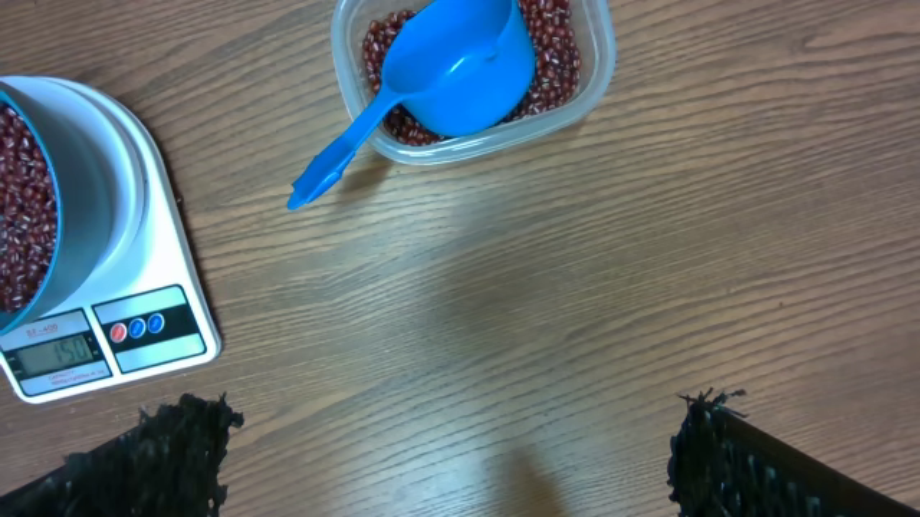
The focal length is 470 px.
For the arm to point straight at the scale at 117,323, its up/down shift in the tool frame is 11.2 cm down.
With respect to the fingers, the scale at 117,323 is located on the left.
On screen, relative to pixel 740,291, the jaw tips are lower.
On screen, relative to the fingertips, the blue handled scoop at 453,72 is higher.
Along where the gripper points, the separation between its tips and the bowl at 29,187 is 20.3 cm.
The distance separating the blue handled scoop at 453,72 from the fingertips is 19.7 cm.
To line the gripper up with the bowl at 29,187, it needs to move 26.4 cm to the left.
